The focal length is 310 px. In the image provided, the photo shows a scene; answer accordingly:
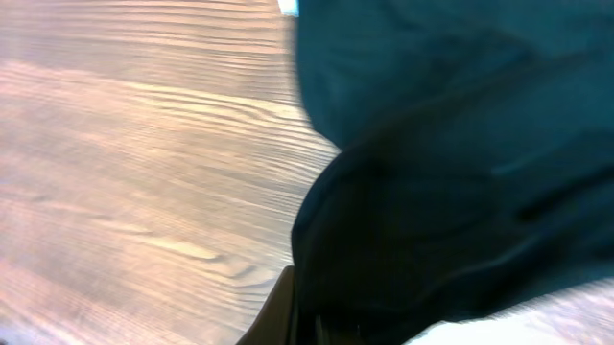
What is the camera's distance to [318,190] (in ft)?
0.885

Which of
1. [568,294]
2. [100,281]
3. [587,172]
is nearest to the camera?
[587,172]

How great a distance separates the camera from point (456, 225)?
0.232m

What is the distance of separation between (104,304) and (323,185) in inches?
13.51

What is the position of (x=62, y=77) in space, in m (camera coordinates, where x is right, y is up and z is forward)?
(-0.285, 0.112, 0.358)

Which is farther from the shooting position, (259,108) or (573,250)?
(259,108)

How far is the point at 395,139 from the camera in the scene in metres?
0.236

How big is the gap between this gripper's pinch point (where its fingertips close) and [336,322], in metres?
0.035

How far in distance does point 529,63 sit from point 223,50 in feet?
0.798

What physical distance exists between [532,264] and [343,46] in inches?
8.34

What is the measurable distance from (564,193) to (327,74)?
18.9cm

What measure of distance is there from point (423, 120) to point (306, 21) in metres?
0.126

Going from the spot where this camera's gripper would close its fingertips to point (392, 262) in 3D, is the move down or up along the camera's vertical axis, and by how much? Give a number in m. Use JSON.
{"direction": "down", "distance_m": 0.035}

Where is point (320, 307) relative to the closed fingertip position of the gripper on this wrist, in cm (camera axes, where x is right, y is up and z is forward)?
(0.4, 0.5, -2.8)

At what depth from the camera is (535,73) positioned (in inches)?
8.01

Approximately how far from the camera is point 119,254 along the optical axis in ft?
1.223

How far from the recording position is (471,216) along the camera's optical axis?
9.00 inches

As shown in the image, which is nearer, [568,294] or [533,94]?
[533,94]

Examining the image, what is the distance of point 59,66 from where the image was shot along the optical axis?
357mm

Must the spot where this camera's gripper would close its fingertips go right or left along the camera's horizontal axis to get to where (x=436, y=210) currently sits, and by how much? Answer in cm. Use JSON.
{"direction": "right", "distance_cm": 9.9}

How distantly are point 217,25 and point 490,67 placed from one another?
230 mm

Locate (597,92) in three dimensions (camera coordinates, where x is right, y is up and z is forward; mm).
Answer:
(184, 52, 196)

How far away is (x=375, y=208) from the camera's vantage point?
246 millimetres

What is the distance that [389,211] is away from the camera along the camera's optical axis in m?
0.244

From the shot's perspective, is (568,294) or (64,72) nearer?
(568,294)

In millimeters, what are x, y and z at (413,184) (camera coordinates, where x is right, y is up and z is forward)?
(81, -8, 240)

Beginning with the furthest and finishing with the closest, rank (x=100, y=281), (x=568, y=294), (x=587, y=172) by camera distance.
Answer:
1. (x=100, y=281)
2. (x=568, y=294)
3. (x=587, y=172)
